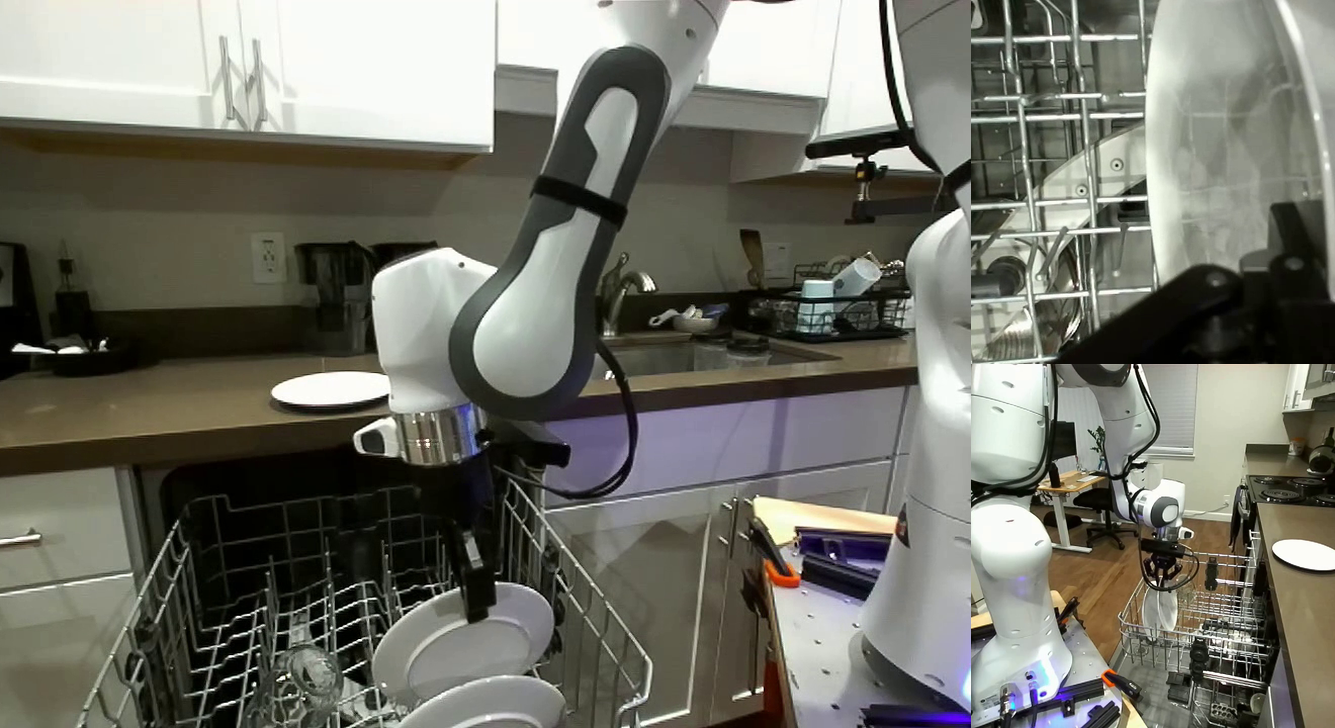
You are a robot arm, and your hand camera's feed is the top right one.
I want to know how far the white plate @ (x=1221, y=112) is from point (x=1085, y=222).
=> 19.9 cm
For point (x=975, y=332) and the white plate @ (x=1221, y=112), which is farther from the camera?
=> point (x=975, y=332)
What is the depth value of point (x=1011, y=192)?
=> 81.4 cm
Say how far point (x=975, y=332) is from point (x=981, y=166).
=> 41.8 cm
Let me know the depth of point (x=1102, y=144).
=> 40.1 cm
Does point (x=1085, y=222) sit beyond the 90 cm mark from the camera? Yes or no?
=> no
Point (x=981, y=166) further away than point (x=1031, y=192)? Yes or no?
=> yes
Depth to point (x=1175, y=89), please.
=> 26.0 cm
